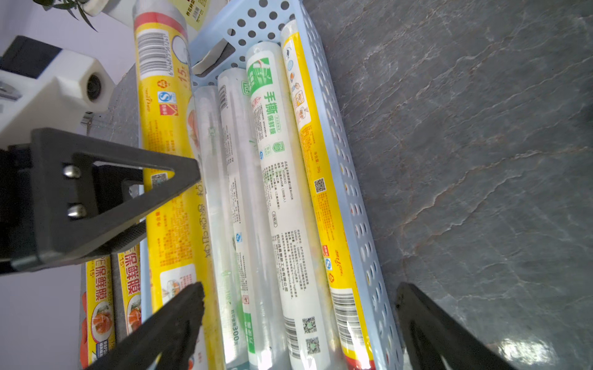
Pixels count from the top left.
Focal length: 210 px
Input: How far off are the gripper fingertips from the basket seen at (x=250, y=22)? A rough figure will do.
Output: 24 cm.
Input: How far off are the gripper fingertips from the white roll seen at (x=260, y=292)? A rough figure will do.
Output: 11 cm.
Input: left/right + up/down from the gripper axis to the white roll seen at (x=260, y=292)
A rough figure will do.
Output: Left by 3 cm, down by 8 cm.
